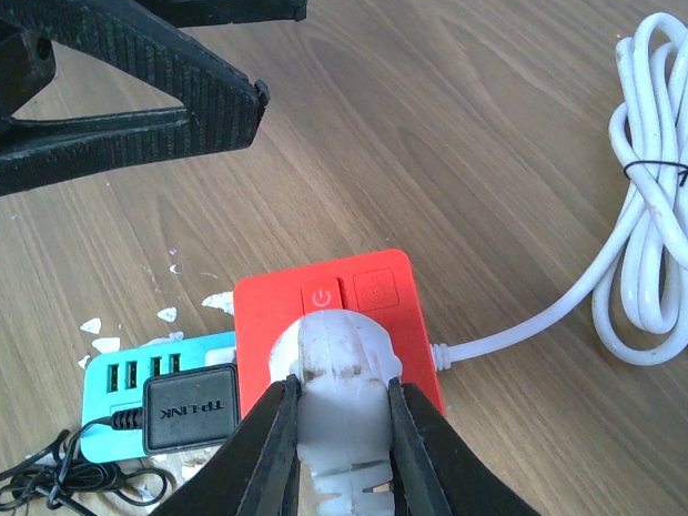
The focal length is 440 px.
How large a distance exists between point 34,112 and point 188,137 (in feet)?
0.97

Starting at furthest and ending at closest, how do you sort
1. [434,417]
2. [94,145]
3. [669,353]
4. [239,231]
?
[239,231]
[669,353]
[94,145]
[434,417]

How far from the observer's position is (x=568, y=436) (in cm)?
19.3

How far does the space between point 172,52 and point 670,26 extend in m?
0.25

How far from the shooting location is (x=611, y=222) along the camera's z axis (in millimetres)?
221

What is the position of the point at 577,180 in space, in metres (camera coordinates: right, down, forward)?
(0.125, -0.042, 0.231)

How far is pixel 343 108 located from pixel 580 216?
0.15 meters

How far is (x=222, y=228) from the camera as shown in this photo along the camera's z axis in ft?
0.84

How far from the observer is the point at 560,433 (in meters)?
0.19

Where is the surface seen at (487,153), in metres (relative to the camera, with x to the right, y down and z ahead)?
(0.081, -0.059, 0.245)

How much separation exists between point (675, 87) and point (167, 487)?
0.32 m

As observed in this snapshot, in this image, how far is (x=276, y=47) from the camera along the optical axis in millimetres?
296

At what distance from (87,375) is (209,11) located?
6.73 inches

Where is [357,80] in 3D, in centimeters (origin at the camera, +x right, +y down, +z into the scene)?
(0.9, -11.3, 27.6)

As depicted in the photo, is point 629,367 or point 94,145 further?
point 629,367

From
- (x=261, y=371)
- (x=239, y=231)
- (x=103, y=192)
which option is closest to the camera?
(x=261, y=371)

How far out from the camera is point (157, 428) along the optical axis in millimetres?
144

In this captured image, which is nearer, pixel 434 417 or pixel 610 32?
pixel 434 417

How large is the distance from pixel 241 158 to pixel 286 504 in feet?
0.73

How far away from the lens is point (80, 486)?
0.21m

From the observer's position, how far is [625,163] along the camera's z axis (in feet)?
0.69

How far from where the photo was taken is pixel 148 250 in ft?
0.85

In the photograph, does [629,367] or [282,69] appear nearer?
[629,367]
